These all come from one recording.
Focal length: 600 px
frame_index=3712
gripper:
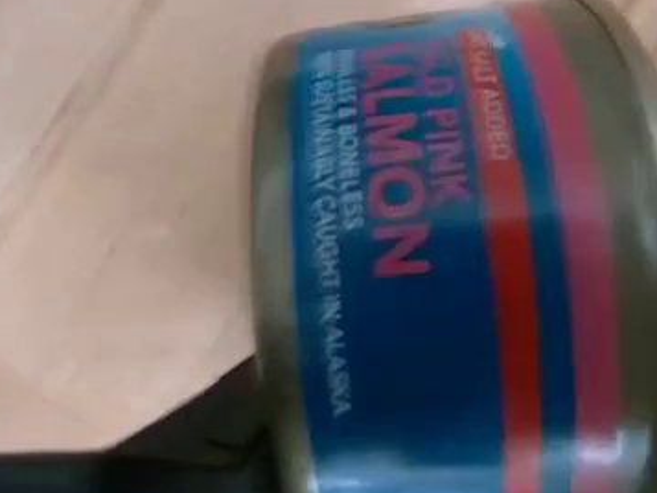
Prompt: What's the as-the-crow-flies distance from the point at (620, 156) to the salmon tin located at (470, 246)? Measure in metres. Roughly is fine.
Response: 0.02

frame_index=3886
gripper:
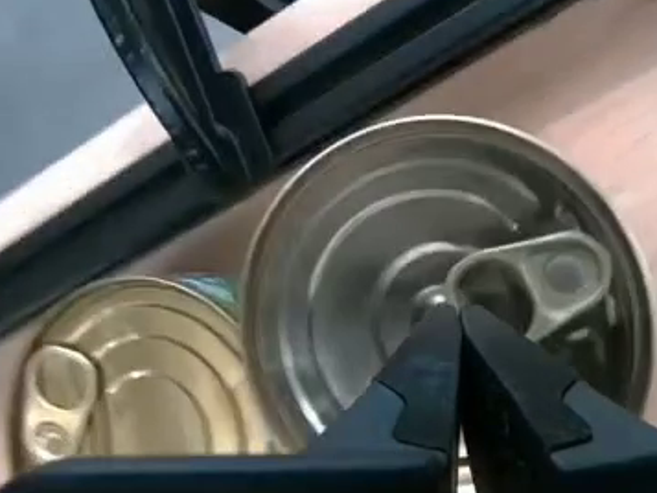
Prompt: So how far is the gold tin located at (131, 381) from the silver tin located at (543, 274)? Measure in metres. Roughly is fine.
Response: 0.12

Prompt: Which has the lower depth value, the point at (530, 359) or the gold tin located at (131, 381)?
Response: point at (530, 359)

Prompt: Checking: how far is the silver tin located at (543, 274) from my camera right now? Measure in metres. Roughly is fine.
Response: 0.12

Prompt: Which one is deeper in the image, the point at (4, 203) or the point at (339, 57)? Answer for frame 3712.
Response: point at (4, 203)

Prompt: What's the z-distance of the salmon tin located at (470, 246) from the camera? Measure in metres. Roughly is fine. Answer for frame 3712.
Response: 0.06

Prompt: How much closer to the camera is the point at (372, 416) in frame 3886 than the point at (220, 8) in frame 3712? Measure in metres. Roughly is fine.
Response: 0.07

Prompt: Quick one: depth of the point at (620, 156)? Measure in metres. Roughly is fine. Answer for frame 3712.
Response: 0.06

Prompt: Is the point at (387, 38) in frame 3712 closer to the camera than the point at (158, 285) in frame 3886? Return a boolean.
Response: true

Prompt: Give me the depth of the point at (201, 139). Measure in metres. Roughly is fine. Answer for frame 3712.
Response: 0.14

